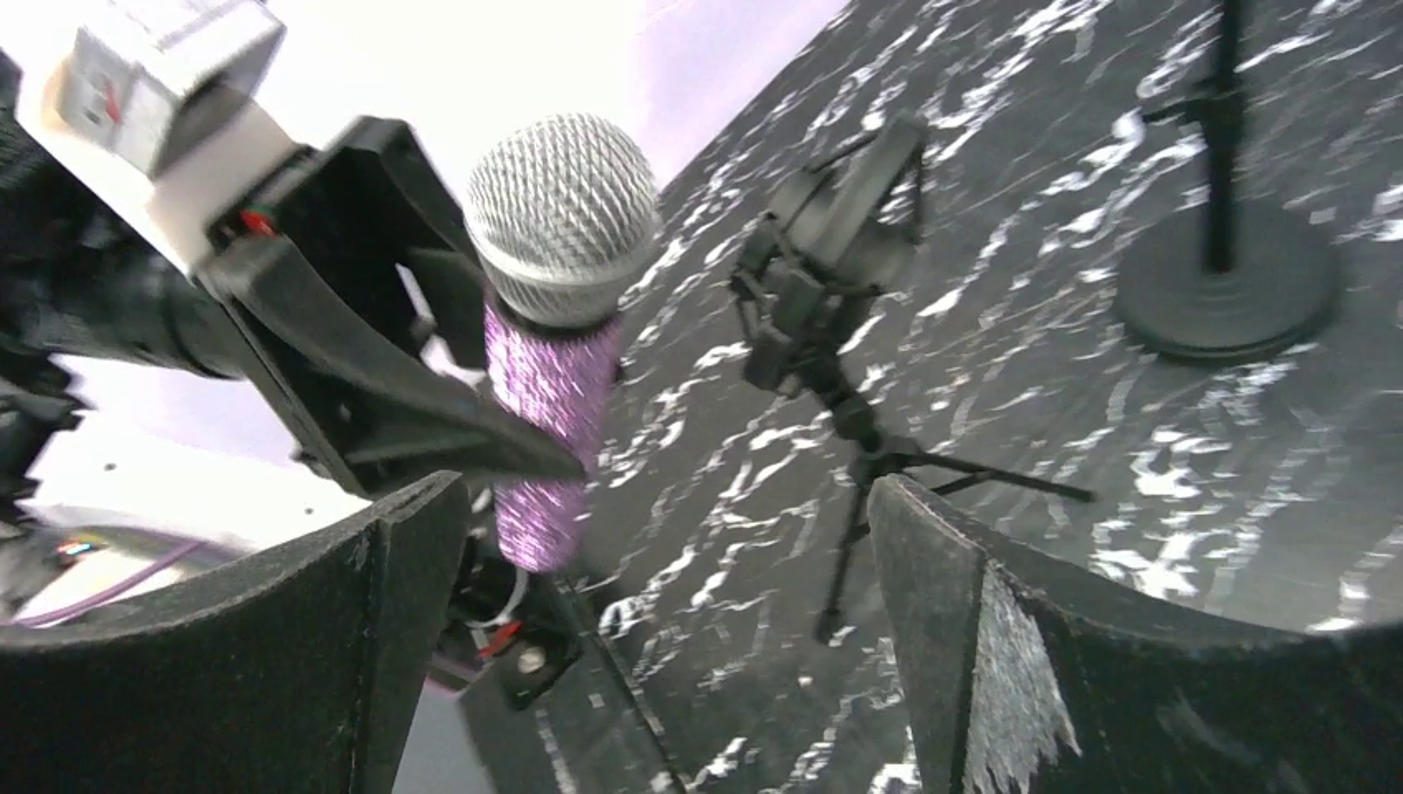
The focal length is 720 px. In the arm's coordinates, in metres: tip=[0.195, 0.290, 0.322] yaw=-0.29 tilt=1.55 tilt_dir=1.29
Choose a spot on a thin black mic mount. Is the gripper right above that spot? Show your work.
Thin black mic mount: at (821, 260)
Going straight down, the gripper lands at: (1011, 760)
Gap right in the image: about 0.037 m (as if seen from straight overhead; perspective puts the point's pixel left of the landing spot)
Gap up in the image: about 0.065 m
Image right, in the arm's axes = (cos(yaw), sin(yaw)) = (cos(-0.29), sin(-0.29)) = (0.958, -0.286)
Image up, in the arm's axes = (-sin(yaw), cos(yaw)) = (0.286, 0.958)
Move = gap right * image right + gap up * image up = 0.037 * (0.958, -0.286) + 0.065 * (0.286, 0.958) = (0.054, 0.052) m
Goal = tip + move = (0.195, 0.290) + (0.054, 0.052) = (0.249, 0.342) m
Distance to move = sqrt(0.054^2 + 0.052^2) = 0.075 m
Lined up (within 0.02 m)? 0.075 >= 0.02, so no
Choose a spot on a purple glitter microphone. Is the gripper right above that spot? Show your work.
Purple glitter microphone: at (563, 194)
Going straight down, the gripper lands at: (1011, 760)
Gap right in the image: about -0.008 m
Gap up in the image: about 0.068 m
Image right, in the arm's axes = (cos(yaw), sin(yaw)) = (cos(-0.29), sin(-0.29)) = (0.958, -0.286)
Image up, in the arm's axes = (-sin(yaw), cos(yaw)) = (0.286, 0.958)
Move = gap right * image right + gap up * image up = -0.008 * (0.958, -0.286) + 0.068 * (0.286, 0.958) = (0.012, 0.067) m
Goal = tip + move = (0.195, 0.290) + (0.012, 0.067) = (0.207, 0.357) m
Distance to move = sqrt(0.012^2 + 0.067^2) = 0.068 m
Lined up (within 0.02 m)? 0.068 >= 0.02, so no
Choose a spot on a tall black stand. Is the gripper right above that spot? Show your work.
Tall black stand: at (1220, 313)
Going straight down, the gripper lands at: (1011, 760)
Gap right in the image: about 0.175 m
Gap up in the image: about 0.200 m
Image right, in the arm's axes = (cos(yaw), sin(yaw)) = (cos(-0.29), sin(-0.29)) = (0.958, -0.286)
Image up, in the arm's axes = (-sin(yaw), cos(yaw)) = (0.286, 0.958)
Move = gap right * image right + gap up * image up = 0.175 * (0.958, -0.286) + 0.200 * (0.286, 0.958) = (0.225, 0.142) m
Goal = tip + move = (0.195, 0.290) + (0.225, 0.142) = (0.420, 0.432) m
Distance to move = sqrt(0.225^2 + 0.142^2) = 0.266 m
Lined up (within 0.02 m)? 0.266 >= 0.02, so no
